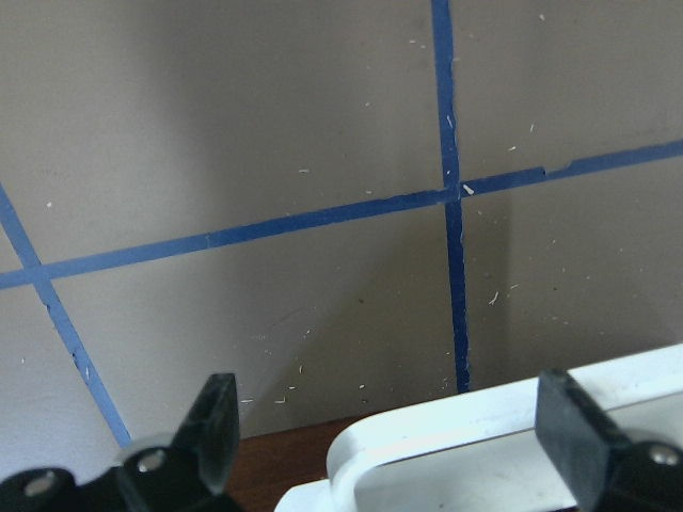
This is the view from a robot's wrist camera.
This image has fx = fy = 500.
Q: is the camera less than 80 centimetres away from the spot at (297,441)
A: Yes
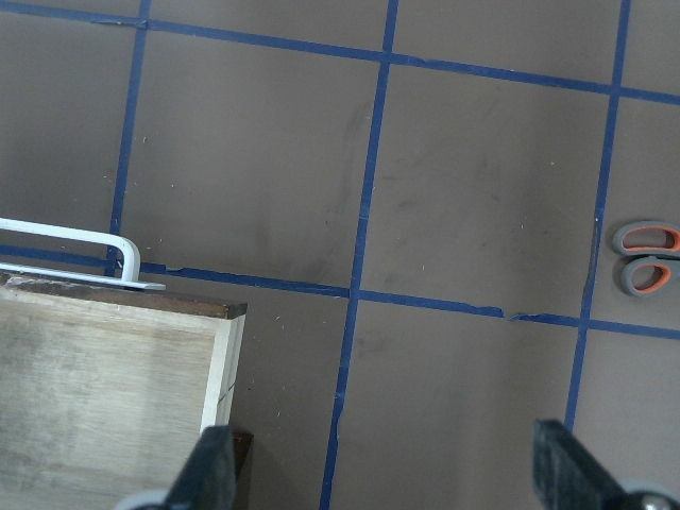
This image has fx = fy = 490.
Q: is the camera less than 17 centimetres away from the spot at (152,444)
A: No
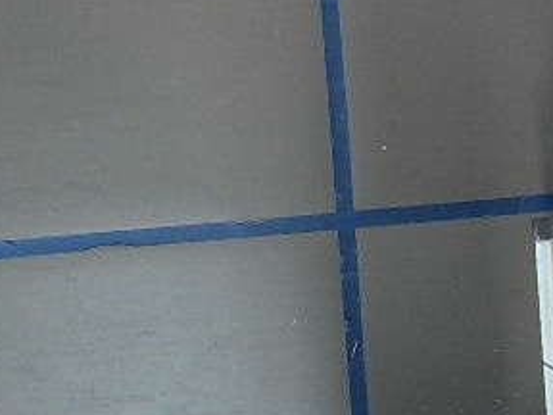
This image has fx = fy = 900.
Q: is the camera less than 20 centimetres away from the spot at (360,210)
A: No
